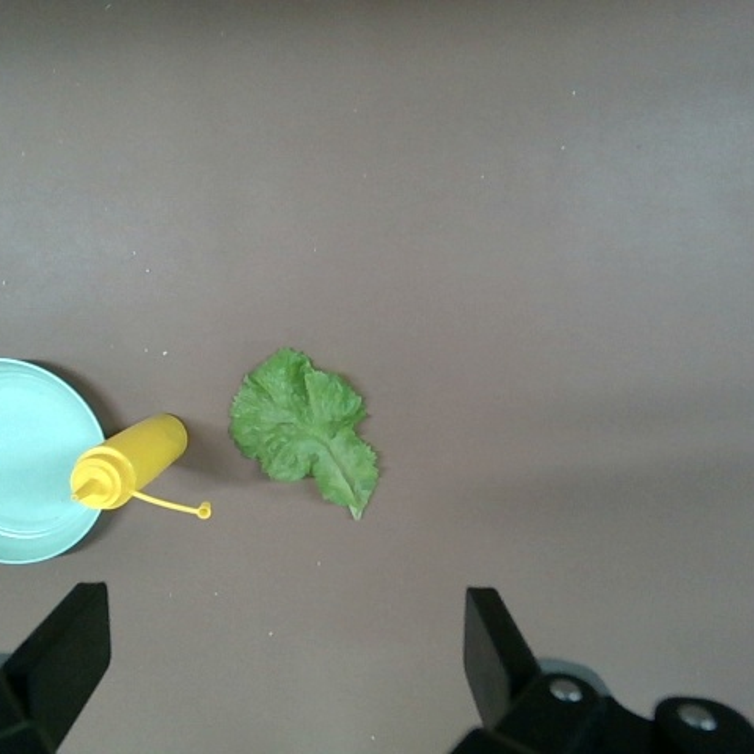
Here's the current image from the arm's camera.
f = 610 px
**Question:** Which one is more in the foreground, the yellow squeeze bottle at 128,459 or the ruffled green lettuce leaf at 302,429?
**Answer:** yellow squeeze bottle

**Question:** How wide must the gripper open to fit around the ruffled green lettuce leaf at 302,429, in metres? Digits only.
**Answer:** 0.142

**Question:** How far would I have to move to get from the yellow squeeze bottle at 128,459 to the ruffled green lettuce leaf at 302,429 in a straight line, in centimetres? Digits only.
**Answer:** 16.8

